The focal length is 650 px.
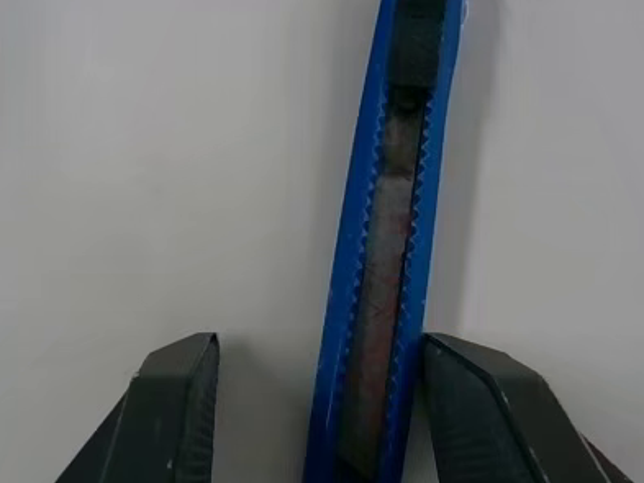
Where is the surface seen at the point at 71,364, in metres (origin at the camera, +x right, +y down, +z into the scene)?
(-0.039, 0.019, 0.098)

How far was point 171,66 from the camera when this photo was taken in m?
0.114

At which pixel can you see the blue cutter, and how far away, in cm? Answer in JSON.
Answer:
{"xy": [387, 269], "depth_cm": 9.9}

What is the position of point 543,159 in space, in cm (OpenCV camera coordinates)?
(3.5, -1.3, 10.6)

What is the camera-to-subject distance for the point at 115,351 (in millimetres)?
98

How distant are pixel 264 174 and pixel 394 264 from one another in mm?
26

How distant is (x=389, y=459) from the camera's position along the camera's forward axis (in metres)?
0.092

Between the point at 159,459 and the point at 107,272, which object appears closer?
the point at 159,459

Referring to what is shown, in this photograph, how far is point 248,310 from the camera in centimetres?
9.8

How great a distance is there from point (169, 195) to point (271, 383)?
0.035 meters

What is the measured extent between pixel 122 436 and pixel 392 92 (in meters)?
0.064

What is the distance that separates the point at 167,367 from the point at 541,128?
0.226ft

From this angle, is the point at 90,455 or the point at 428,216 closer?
the point at 90,455

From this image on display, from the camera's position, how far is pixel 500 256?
0.099 meters

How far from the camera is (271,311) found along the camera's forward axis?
9.8cm

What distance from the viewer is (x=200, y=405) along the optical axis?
8.5 centimetres

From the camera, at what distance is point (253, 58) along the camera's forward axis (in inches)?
4.43
